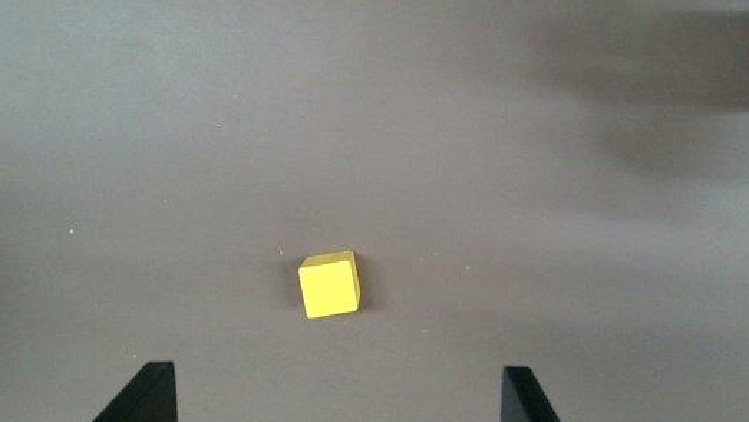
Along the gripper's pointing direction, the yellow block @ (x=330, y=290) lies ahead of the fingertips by 34.6 centimeters.
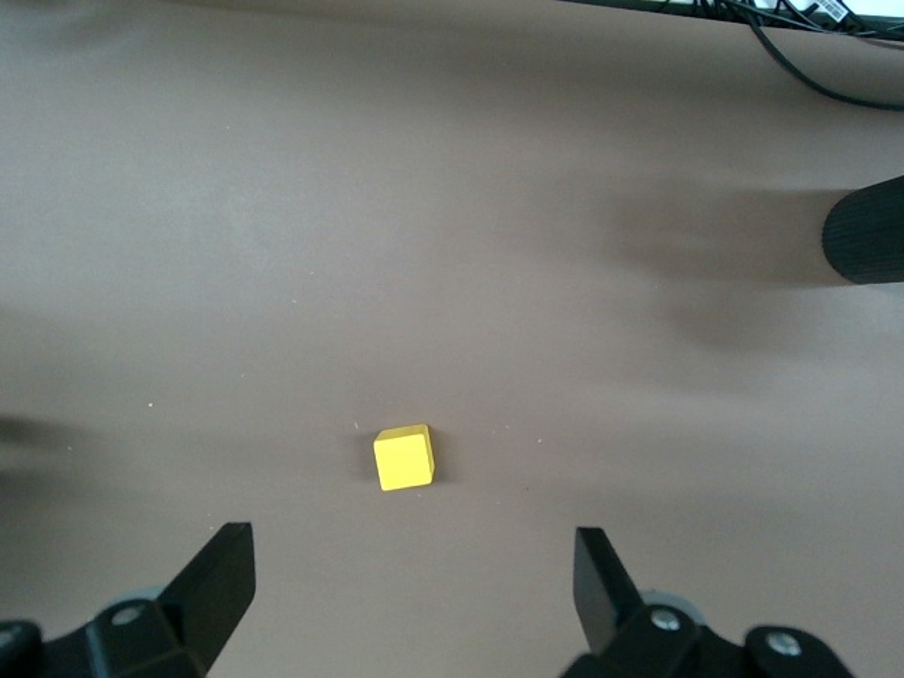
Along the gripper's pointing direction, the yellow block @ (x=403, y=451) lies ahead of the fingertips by 34.6 centimeters.
